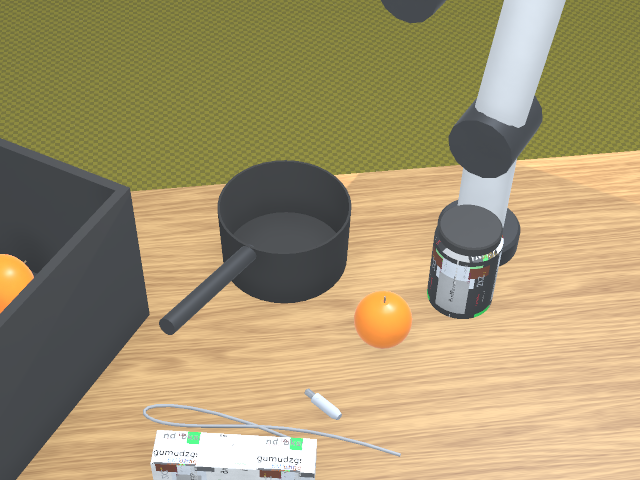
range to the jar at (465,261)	1.27 m
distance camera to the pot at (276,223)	1.46 m
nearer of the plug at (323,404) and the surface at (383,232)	the plug at (323,404)
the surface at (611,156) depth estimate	1.57 m
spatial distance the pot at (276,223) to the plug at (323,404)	0.31 m
